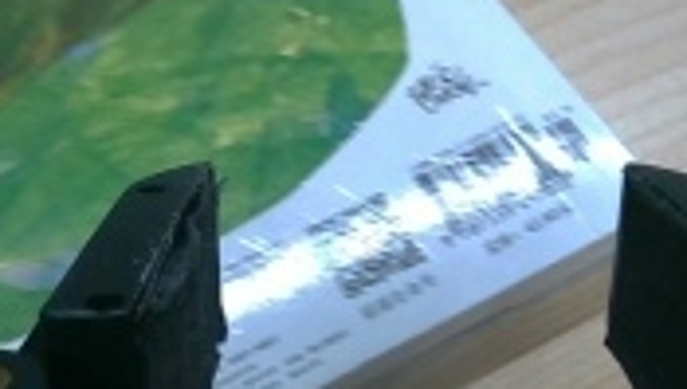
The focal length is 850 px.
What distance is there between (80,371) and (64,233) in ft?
0.225

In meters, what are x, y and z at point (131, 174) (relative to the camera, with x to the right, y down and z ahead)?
(-0.035, -0.003, 0.141)

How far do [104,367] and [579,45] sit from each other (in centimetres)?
13.8

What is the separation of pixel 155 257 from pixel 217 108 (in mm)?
72

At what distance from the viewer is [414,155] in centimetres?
14.4

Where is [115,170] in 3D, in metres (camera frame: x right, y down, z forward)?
(-0.038, -0.004, 0.141)

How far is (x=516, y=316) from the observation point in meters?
0.148

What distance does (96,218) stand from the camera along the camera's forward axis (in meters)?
0.137

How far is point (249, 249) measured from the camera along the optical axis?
0.135m

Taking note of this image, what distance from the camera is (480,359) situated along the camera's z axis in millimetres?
144

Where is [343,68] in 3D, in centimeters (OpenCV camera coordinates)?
(0.0, -2.3, 15.3)

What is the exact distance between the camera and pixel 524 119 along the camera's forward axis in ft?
0.488

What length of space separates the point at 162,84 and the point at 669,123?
10.0cm

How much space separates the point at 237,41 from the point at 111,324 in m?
0.093

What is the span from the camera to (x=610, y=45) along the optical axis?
18.1 cm

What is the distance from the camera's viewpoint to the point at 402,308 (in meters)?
0.131

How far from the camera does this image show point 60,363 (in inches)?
2.80

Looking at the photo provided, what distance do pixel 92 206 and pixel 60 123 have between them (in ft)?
0.059
